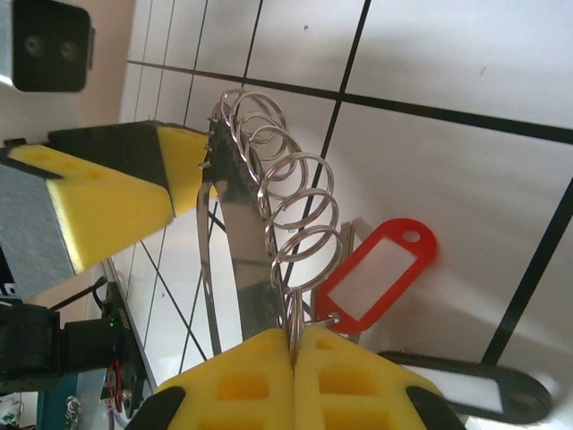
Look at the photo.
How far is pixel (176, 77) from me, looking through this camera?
Somewhere near 35.2 cm.
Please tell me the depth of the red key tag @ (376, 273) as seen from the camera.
The red key tag @ (376, 273) sits about 12.6 cm away.
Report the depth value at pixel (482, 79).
Depth: 11.2 cm.
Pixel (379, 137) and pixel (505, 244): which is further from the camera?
It would be pixel (379, 137).
